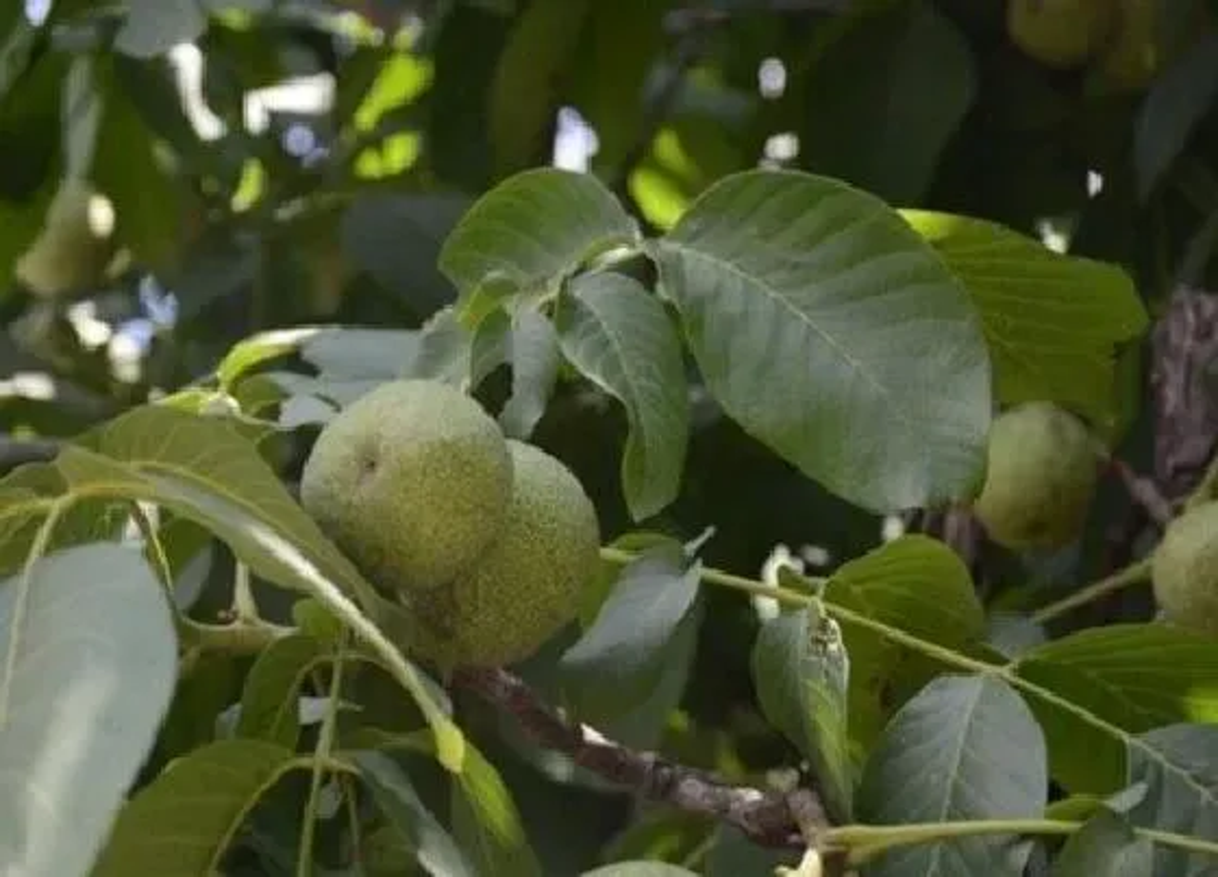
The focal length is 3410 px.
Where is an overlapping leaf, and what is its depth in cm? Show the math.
Location: (831, 336)
Endpoints: (701, 196), (971, 488)
Size in the image = sqrt((971 - 701)**2 + (488 - 196)**2) = 398 px
Real size ~ 8.9 cm
Distance = focal length * real size / size in the image = 3410 * 8.9 / 398 = 76.3 cm
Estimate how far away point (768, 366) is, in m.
0.76
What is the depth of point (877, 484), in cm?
74.7
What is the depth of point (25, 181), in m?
1.18
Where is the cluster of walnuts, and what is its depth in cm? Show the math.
Location: (453, 521)
Endpoints: (338, 414), (564, 623)
Size in the image = sqrt((564 - 338)**2 + (623 - 414)**2) = 308 px
Real size ~ 6.5 cm
Distance = focal length * real size / size in the image = 3410 * 6.5 / 308 = 72.0 cm
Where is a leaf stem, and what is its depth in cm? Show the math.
Location: (1097, 590)
Endpoints: (1032, 619), (1149, 564)
Size in the image = sqrt((1149 - 1032)**2 + (619 - 564)**2) = 129 px
Real size ~ 3.5 cm
Distance = focal length * real size / size in the image = 3410 * 3.5 / 129 = 92.5 cm
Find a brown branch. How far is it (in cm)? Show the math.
Location: (653, 769)
Endpoints: (453, 677), (827, 825)
Size in the image = sqrt((827 - 453)**2 + (825 - 677)**2) = 402 px
Real size ~ 8.9 cm
Distance = focal length * real size / size in the image = 3410 * 8.9 / 402 = 75.5 cm
